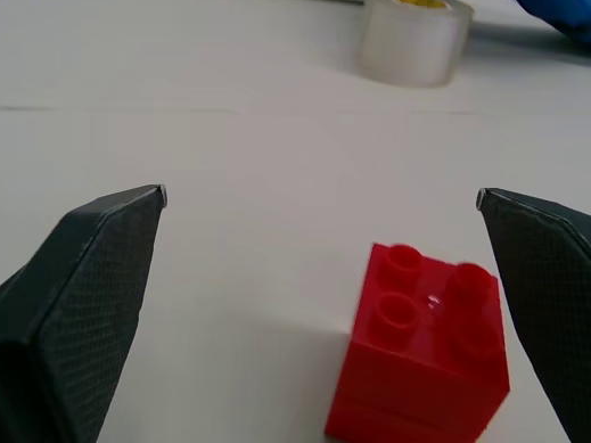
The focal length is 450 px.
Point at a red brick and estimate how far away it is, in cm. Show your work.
Pixel: (419, 358)
Opposite edges: (351, 337), (508, 378)
Apparent size = √((508 − 351)² + (378 − 337)²) = 162 px
Physical size ≈ 3.2 cm
Depth = focal length × physical size / apparent size = 450 × 3.2 / 162 = 8.9 cm
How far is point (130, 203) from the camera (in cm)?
8.1
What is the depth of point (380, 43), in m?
0.331
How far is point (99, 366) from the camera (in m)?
0.067
